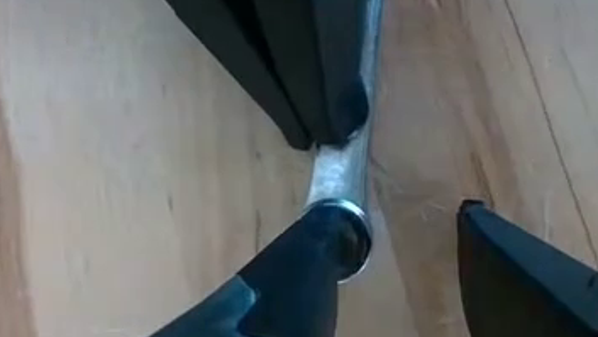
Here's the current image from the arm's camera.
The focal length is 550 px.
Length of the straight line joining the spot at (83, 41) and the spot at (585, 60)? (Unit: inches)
around 4.3 inches
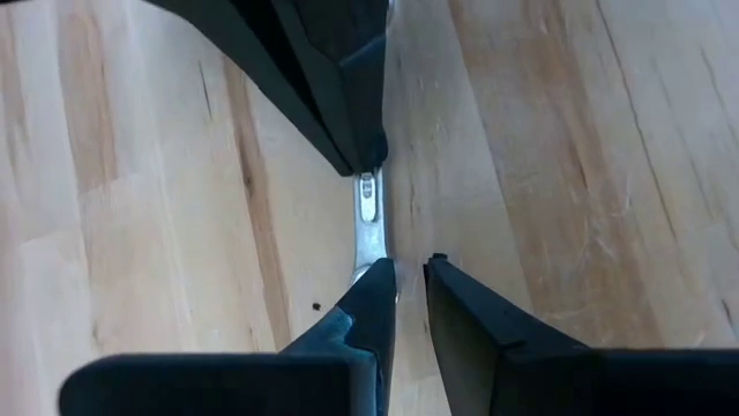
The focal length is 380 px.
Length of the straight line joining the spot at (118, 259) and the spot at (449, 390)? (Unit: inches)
around 5.8 inches
